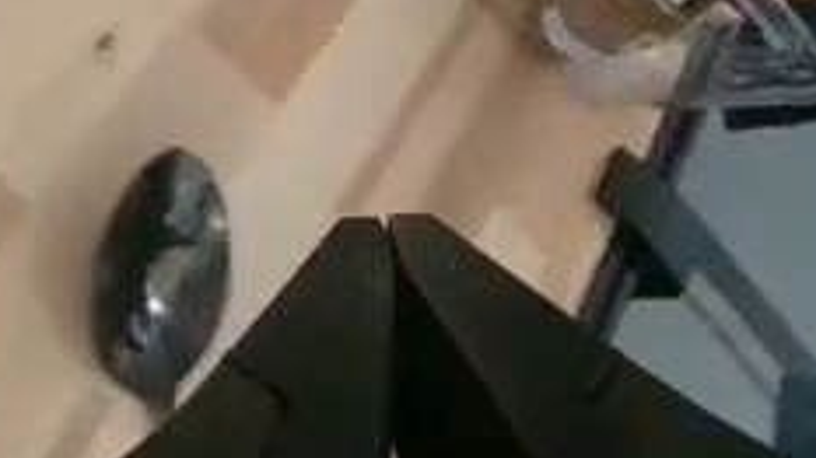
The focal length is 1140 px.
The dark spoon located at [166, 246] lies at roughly 30 cm from the camera.
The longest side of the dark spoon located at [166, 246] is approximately 7 cm.
